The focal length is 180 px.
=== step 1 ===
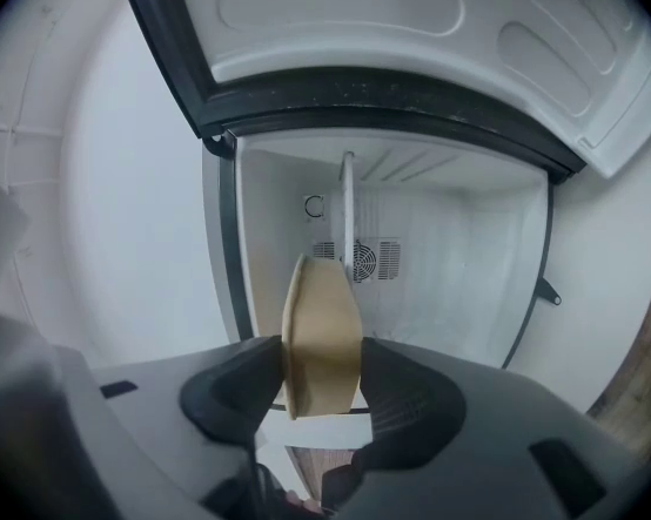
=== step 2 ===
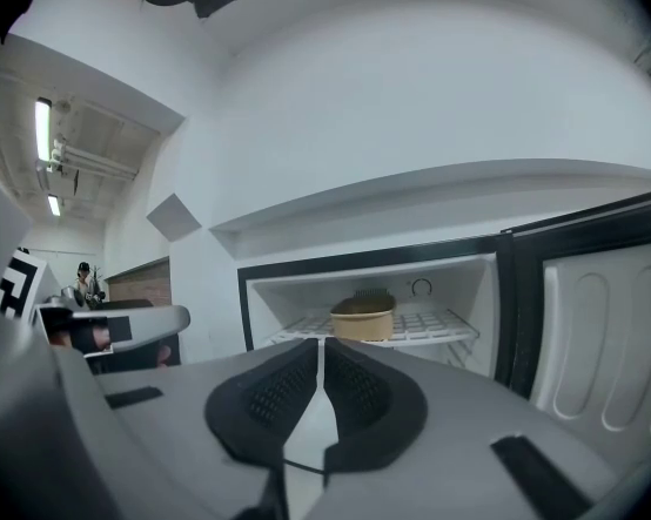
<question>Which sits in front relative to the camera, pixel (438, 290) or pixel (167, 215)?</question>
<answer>pixel (438, 290)</answer>
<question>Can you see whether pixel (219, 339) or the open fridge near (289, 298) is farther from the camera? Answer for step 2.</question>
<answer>pixel (219, 339)</answer>
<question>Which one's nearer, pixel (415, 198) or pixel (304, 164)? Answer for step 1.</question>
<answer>pixel (304, 164)</answer>
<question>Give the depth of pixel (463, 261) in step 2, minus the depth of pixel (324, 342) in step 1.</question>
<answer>105 mm</answer>
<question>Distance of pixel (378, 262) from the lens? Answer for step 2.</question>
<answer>236 mm</answer>
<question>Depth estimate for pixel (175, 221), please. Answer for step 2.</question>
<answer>748 mm</answer>
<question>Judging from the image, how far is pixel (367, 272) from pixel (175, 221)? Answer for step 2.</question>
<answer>1000 mm</answer>
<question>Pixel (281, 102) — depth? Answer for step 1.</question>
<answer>103 mm</answer>
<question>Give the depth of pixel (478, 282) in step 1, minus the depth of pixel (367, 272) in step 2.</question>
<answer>53 mm</answer>
